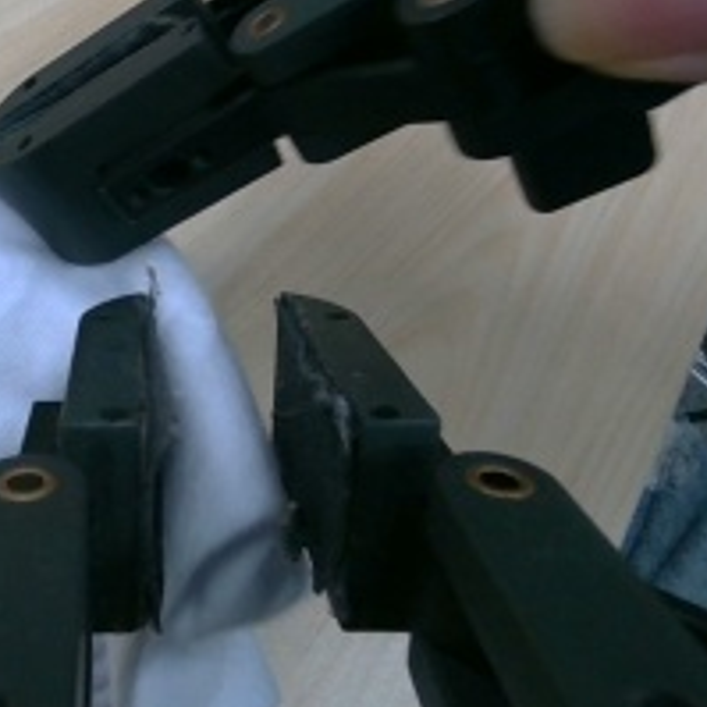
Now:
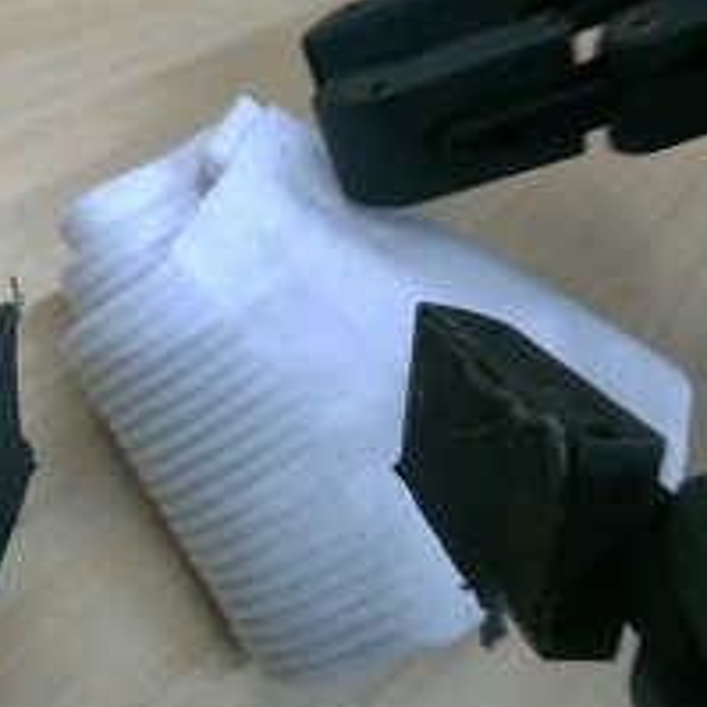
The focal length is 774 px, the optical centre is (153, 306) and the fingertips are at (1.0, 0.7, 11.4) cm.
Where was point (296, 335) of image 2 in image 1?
out of view
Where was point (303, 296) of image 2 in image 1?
out of view
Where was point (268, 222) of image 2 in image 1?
out of view
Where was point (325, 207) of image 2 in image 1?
[30, 258]
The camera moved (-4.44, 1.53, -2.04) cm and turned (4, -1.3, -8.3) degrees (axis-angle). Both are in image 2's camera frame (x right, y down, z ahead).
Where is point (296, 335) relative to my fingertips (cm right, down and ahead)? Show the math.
In image 1: out of view, so can't triangulate
Depth by eye ≈ 12.7 cm
Right of the camera = (x - centre x) * depth / focal length = (296 - 153) * 12.7 / 774 = 2.3 cm
Down from the camera = (y - centre y) * depth / focal length = (335 - 306) * 12.7 / 774 = 0.5 cm
Offset = (right, down, depth) - fingertips = (2.3, 0.5, 12.7) - (1.0, 0.7, 11.4) = (1.3, -0.2, 1.3) cm
Would the fingertips close on that exact spot? maybe
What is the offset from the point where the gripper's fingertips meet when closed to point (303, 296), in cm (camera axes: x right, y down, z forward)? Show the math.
In image 1: out of view, so can't triangulate
Depth by eye ≈ 12.9 cm
Right of the camera = (x - centre x) * depth / focal length = (303 - 153) * 12.9 / 774 = 2.5 cm
Down from the camera = (y - centre y) * depth / focal length = (296 - 306) * 12.9 / 774 = -0.2 cm
Offset = (right, down, depth) - fingertips = (2.5, -0.2, 12.9) - (1.0, 0.7, 11.4) = (1.5, -0.9, 1.5) cm
Would the fingertips close on that exact spot? no
